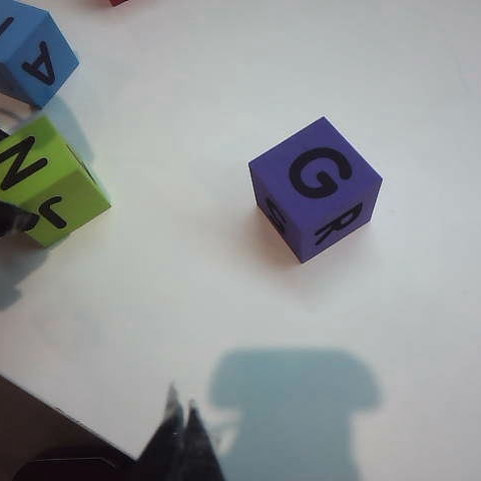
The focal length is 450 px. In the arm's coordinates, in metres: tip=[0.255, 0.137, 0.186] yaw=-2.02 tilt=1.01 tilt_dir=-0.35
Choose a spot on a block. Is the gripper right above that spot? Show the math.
Block: pixel (317, 187)
Where the gripper would land: (256, 442)
Error right in the image ≈ 0.037 m
Error up in the image ≈ 0.118 m
Image right, in the arm's axes = (cos(yaw), sin(yaw)) = (cos(-2.02), sin(-2.02)) = (-0.434, -0.901)
Image up, in the arm's axes = (-sin(yaw), cos(yaw)) = (0.901, -0.434)
Move = error right × image right + error up × image up = 0.037 × (-0.434, -0.901) + 0.118 × (0.901, -0.434) = (0.090, -0.085) m
Target = tip + move = (0.255, 0.137) + (0.090, -0.085) = (0.345, 0.052) m
Distance to move = √(0.090² + (-0.085)²) = 0.124 m
Lined up (within 0.02 m)? 0.124 ≥ 0.02, so no
